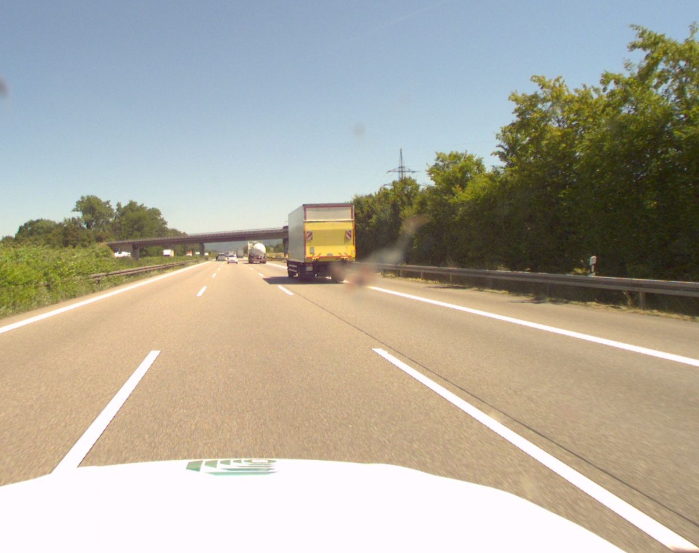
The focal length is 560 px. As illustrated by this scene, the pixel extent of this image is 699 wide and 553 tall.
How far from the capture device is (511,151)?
92.2ft

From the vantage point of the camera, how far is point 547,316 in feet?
45.1

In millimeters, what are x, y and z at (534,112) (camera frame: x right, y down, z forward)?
(7165, -6680, 24802)

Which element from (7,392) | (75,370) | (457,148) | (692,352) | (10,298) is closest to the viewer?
(7,392)

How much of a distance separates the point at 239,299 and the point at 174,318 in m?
5.30

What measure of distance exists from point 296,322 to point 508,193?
59.6 feet

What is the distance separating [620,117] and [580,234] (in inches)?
179

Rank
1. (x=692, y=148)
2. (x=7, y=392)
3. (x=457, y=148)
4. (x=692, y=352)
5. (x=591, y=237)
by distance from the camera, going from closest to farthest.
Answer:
(x=7, y=392) < (x=692, y=352) < (x=692, y=148) < (x=591, y=237) < (x=457, y=148)

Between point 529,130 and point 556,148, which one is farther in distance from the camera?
point 529,130

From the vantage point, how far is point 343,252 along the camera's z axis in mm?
27189

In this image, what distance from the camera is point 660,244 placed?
18.9m

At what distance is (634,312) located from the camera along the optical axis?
15031 mm

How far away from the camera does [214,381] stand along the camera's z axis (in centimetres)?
647

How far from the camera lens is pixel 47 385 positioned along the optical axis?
6036 mm

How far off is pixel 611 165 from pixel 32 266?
1920 centimetres

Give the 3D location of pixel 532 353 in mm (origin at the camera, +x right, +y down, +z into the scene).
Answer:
(2475, 1065, 8865)

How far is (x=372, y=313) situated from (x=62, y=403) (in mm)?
9664

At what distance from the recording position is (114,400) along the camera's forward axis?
5.50 meters

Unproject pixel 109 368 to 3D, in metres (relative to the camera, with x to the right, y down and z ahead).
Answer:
(-3.27, 1.24, 7.06)

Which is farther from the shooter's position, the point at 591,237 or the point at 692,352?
the point at 591,237

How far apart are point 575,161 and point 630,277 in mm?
7181

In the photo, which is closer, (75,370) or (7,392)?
(7,392)

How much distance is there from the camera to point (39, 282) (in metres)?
15.7
